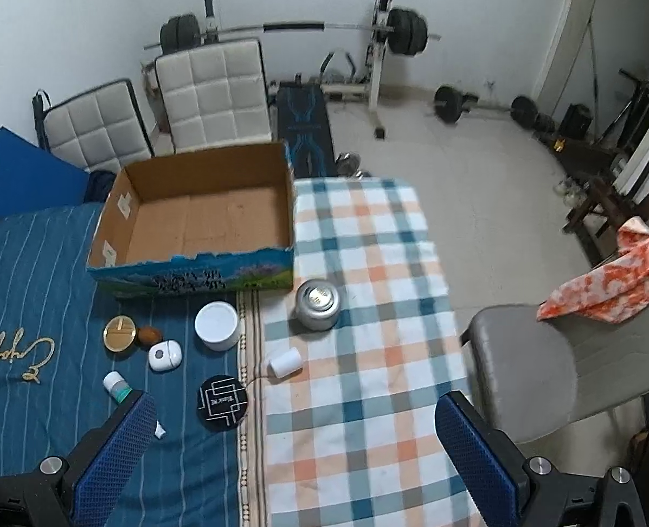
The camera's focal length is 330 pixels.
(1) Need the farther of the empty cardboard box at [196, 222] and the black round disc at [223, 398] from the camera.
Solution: empty cardboard box
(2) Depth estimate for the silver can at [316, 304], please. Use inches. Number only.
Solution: 19.6
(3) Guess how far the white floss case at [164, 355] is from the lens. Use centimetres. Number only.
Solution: 46.0
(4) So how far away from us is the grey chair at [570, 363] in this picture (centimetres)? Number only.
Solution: 80.3
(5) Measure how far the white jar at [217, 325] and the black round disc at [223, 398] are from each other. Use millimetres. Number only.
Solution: 111
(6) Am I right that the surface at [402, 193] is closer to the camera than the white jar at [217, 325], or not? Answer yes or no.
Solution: no
